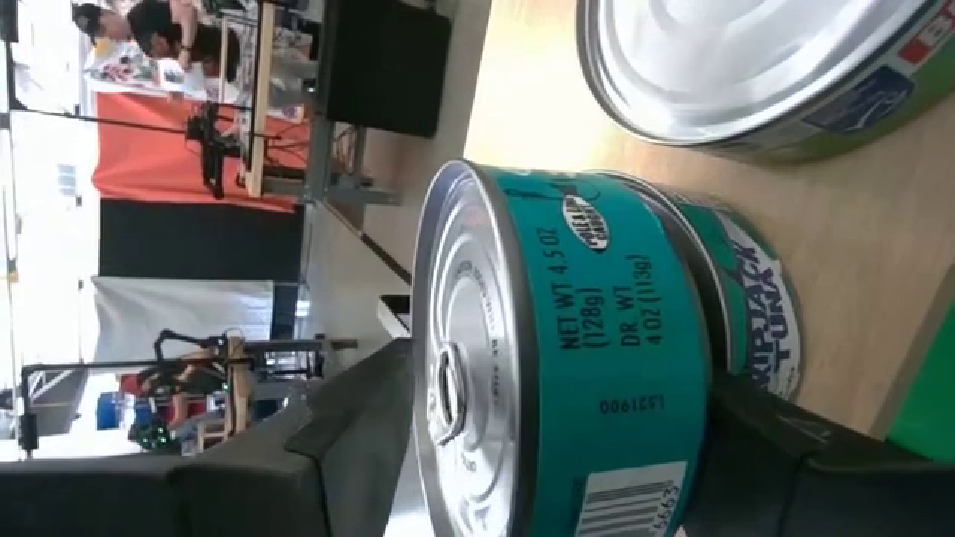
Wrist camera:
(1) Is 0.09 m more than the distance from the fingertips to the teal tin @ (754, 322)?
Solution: yep
